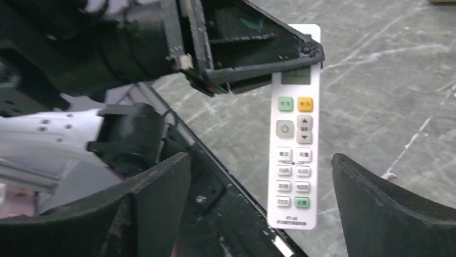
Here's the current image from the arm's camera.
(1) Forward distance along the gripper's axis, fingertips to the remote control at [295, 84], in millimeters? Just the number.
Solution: 70
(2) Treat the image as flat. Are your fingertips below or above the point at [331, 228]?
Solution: Above.
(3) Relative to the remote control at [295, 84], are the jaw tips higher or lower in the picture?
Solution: Lower.
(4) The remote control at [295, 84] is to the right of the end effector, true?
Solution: Yes.
